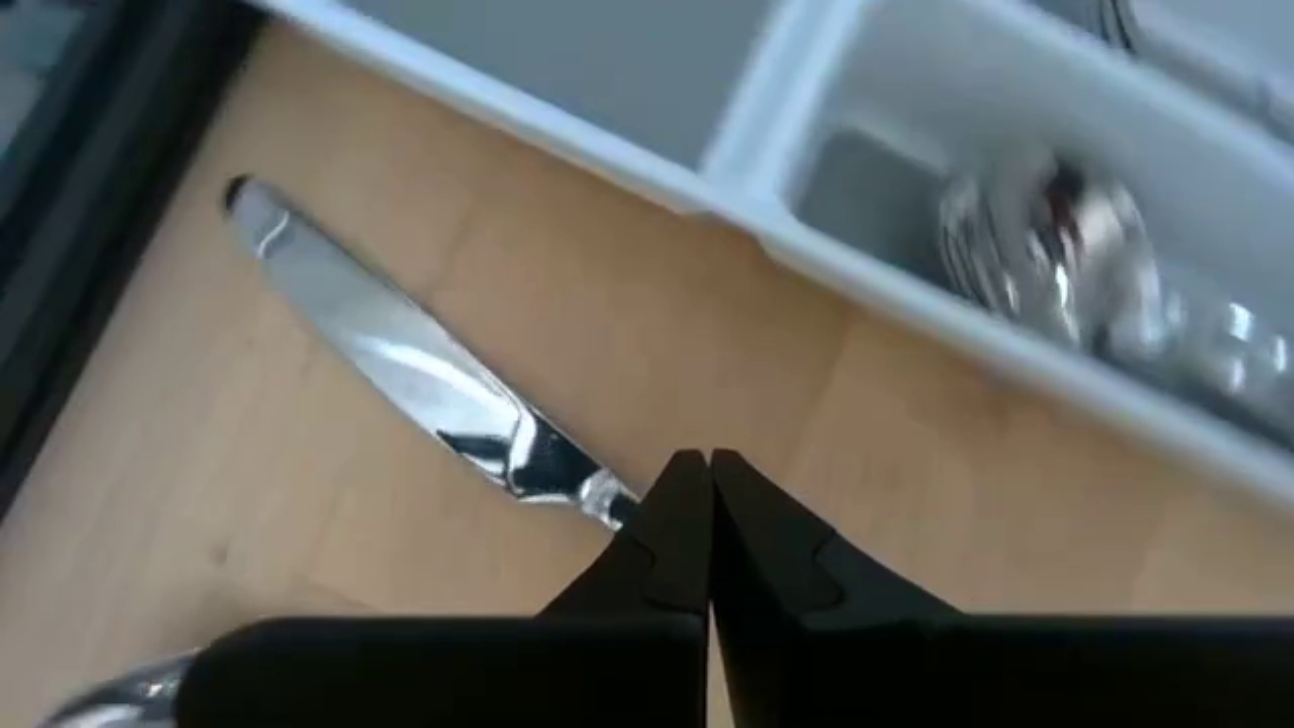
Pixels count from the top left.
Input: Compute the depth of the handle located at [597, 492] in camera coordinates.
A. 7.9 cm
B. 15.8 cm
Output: B
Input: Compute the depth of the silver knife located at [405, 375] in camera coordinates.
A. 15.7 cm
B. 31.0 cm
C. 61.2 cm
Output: A
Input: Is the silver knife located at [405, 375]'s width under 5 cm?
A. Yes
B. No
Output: A
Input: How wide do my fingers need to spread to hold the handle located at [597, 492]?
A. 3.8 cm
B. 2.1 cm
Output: B
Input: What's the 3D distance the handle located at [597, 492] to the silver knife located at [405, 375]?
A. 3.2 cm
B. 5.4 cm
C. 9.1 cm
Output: B
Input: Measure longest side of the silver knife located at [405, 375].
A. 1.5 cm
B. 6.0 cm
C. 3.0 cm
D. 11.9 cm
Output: D
